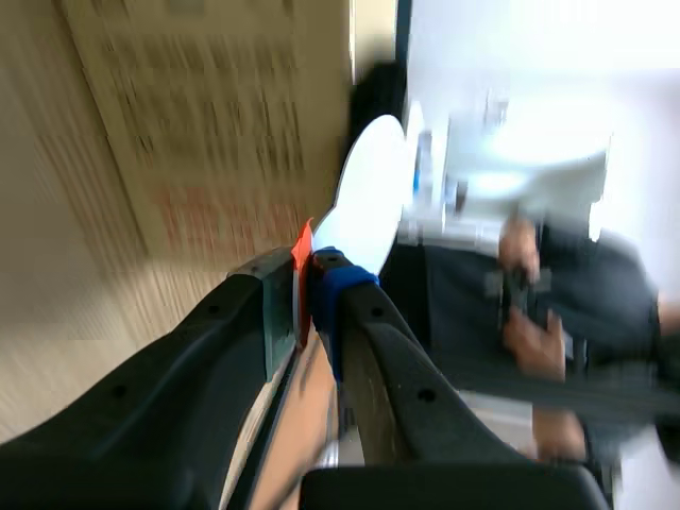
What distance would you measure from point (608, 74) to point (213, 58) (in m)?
2.691

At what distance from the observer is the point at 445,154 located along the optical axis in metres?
2.613

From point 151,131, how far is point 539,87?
276.6 cm

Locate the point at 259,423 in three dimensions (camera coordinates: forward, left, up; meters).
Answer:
(0.391, 0.082, -0.162)

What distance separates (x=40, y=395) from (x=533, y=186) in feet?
9.746

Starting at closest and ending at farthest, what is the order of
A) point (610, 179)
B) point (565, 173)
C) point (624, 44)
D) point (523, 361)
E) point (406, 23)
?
point (406, 23), point (523, 361), point (624, 44), point (610, 179), point (565, 173)

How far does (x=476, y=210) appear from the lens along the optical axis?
289.3 cm

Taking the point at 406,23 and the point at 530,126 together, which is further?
the point at 530,126

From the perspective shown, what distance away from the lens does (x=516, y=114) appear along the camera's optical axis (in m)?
2.499

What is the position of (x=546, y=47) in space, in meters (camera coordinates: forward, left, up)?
(2.044, -0.999, 1.022)

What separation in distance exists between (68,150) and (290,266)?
0.361 ft

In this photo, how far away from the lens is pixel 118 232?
0.183 m

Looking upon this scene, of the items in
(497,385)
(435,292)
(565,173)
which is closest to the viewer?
(497,385)

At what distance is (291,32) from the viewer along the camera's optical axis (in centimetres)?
12.5

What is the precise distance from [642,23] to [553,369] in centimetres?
176.0

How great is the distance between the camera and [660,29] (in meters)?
1.780

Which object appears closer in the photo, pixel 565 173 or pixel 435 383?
pixel 435 383

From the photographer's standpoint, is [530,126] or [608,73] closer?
[608,73]

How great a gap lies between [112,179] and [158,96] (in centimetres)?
4.8

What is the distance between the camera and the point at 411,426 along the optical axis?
2.24 inches

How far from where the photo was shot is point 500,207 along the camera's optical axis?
2.869m

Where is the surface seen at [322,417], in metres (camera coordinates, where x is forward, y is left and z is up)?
(0.676, 0.039, -0.269)

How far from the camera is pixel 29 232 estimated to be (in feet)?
0.465
